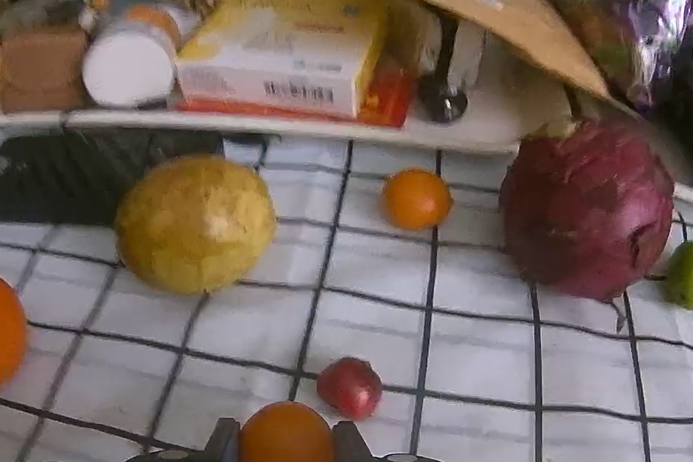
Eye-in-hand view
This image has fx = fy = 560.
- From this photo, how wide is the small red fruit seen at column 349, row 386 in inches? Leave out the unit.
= 0.8
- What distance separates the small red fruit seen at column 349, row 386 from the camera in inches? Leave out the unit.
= 7.4
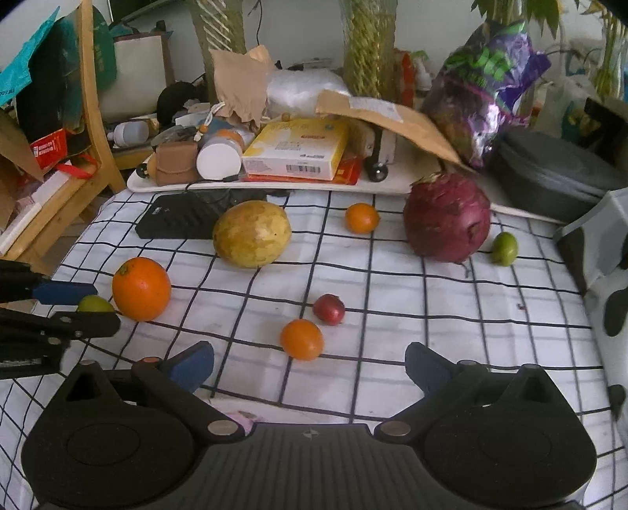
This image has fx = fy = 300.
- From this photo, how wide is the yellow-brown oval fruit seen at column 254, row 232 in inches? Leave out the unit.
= 2.5
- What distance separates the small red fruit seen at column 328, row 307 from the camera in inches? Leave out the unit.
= 7.9
